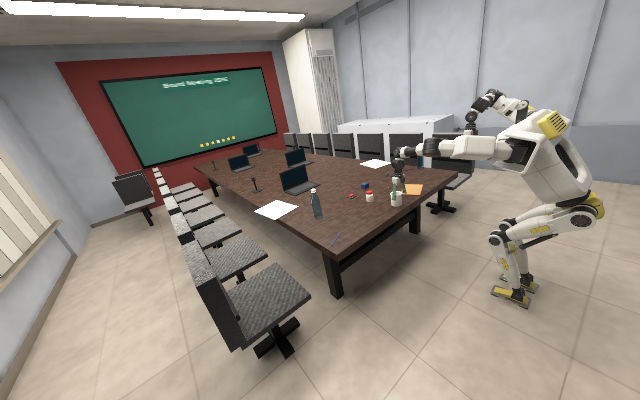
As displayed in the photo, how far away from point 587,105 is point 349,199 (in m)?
3.368

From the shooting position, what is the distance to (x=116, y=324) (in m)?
2.159

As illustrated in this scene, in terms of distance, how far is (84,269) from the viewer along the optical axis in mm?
3209

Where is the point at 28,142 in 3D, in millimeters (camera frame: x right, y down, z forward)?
(-4933, -973, 3809)

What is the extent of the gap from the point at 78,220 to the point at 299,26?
6.175 m

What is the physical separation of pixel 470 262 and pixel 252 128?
565.2 centimetres

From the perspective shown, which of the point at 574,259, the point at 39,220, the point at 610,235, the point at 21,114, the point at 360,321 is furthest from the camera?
the point at 21,114

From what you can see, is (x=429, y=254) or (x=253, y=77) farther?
(x=253, y=77)

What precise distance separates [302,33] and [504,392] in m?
6.135

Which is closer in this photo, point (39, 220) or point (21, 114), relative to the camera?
point (39, 220)

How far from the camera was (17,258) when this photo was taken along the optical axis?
231.5 cm

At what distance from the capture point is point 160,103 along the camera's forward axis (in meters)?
4.739

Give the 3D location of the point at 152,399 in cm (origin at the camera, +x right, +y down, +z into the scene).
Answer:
(-111.7, 133.0, 150.1)

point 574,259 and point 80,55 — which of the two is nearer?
point 574,259

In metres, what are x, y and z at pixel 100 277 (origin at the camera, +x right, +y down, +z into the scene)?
(-2.875, 1.015, 2.949)

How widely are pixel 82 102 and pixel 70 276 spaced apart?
3.171 meters

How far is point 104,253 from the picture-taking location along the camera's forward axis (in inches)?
139.83

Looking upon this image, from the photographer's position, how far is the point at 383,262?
228.2 centimetres

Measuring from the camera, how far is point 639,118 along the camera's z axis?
2550 millimetres

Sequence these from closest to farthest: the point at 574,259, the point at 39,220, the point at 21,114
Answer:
the point at 574,259
the point at 39,220
the point at 21,114

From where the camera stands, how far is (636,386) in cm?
115.3

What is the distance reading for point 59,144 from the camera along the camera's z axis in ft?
13.580

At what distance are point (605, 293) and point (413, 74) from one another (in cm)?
405.4
